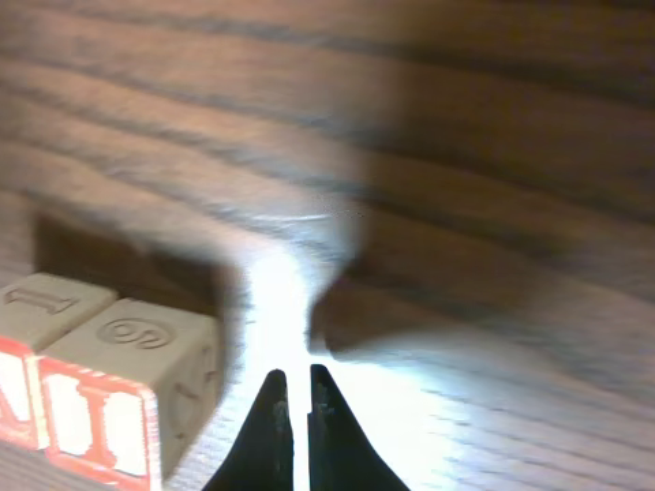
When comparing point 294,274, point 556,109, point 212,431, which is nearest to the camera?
point 556,109

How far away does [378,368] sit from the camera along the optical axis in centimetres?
10.5

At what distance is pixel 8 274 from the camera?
123mm

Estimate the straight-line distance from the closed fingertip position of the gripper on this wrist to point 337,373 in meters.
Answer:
0.018

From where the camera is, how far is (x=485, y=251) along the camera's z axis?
0.300 ft

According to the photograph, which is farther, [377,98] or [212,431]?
[212,431]

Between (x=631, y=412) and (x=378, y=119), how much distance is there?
0.078 meters

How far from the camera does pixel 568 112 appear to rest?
8.1 centimetres

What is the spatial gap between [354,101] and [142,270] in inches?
2.68

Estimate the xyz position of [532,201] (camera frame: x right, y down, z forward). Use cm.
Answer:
(3.8, -0.8, 8.7)

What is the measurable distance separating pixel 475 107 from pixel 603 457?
3.09 inches

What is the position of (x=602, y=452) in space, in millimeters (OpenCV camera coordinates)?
(58, 44, 99)

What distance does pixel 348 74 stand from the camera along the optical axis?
0.087 m

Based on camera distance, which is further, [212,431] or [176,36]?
[212,431]

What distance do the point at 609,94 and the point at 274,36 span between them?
0.199 feet

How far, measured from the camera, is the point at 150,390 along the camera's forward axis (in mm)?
84

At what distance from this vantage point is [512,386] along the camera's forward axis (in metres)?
0.099

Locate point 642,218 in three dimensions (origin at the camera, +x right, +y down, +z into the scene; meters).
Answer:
(0.056, -0.005, 0.084)

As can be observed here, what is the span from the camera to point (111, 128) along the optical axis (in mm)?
101

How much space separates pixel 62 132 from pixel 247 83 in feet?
0.170

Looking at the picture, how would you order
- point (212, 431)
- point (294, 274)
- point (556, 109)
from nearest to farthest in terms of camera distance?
point (556, 109) → point (294, 274) → point (212, 431)

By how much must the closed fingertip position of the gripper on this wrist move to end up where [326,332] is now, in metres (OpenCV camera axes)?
(0.009, -0.014, 0.010)

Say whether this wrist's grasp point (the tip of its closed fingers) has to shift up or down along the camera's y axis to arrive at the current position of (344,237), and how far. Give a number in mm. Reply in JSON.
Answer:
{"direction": "up", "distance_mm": 36}

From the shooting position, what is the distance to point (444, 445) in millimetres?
107

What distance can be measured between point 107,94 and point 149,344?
59 millimetres

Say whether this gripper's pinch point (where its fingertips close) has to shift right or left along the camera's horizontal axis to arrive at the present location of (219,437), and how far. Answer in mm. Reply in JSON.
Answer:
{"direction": "left", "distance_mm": 21}
